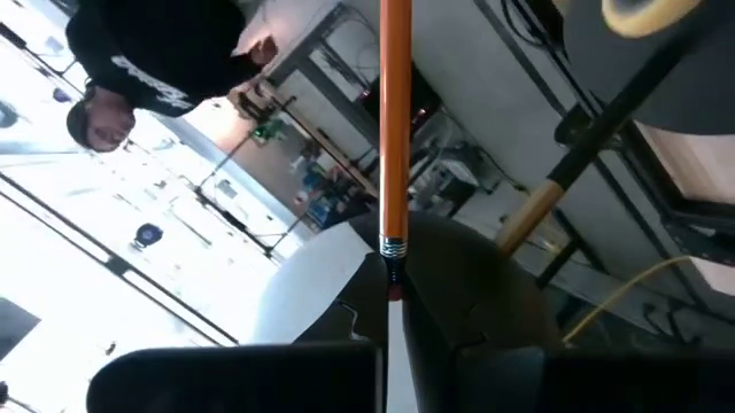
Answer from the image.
Operator: Estimate the distance between the camera and point [317, 22].
Robot: 9.1 feet
Operator: I need to know if point [583, 289] is closer than 7 feet to the camera. Reply YES or NO.
Robot: NO
Operator: Now determine: point [688, 129] or point [269, 152], which is farther from the camera?
Robot: point [269, 152]
Operator: Say how much deeper point [277, 203] sits than point [430, 320].
Robot: 11.0 feet
